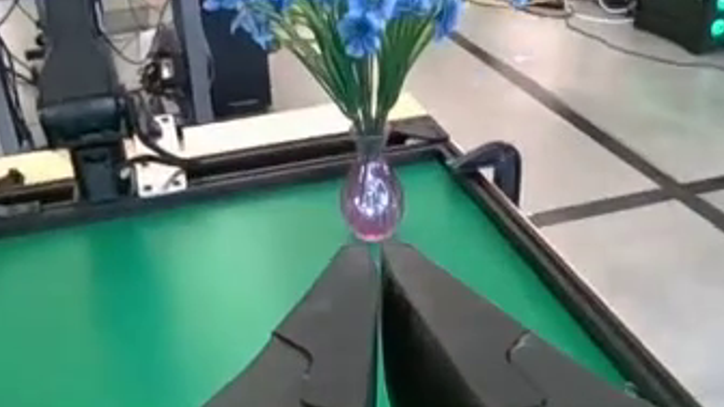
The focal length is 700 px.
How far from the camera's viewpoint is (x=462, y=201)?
0.720 meters

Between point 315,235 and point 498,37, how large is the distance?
119.28 inches

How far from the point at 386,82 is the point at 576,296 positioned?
22.7 cm

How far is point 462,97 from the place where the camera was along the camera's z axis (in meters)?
2.911

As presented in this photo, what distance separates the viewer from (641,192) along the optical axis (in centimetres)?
226.6

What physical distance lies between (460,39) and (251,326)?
10.200 feet

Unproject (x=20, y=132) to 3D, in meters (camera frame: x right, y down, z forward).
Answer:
(-0.999, -0.207, 1.945)

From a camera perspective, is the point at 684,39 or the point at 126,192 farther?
the point at 684,39

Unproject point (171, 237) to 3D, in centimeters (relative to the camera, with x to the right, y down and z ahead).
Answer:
(-18.8, 3.3, 67.5)

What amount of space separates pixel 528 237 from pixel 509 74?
257.2 cm

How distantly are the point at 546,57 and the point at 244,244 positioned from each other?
283.4cm

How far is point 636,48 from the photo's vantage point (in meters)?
3.291

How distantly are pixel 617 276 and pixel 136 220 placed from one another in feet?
4.992

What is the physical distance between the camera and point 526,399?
2.54 inches

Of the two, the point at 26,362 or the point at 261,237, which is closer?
the point at 26,362

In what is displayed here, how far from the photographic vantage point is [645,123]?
8.687ft

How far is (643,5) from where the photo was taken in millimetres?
3473

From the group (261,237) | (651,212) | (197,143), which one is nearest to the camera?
(261,237)

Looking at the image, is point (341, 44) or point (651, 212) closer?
point (341, 44)

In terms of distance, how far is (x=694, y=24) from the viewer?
10.490 ft

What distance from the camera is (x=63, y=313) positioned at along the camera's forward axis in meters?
0.585

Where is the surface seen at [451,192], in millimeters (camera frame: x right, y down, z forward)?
(90, -12, 736)

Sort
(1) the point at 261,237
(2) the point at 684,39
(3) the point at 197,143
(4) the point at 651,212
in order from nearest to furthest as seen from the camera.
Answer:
(1) the point at 261,237 < (3) the point at 197,143 < (4) the point at 651,212 < (2) the point at 684,39
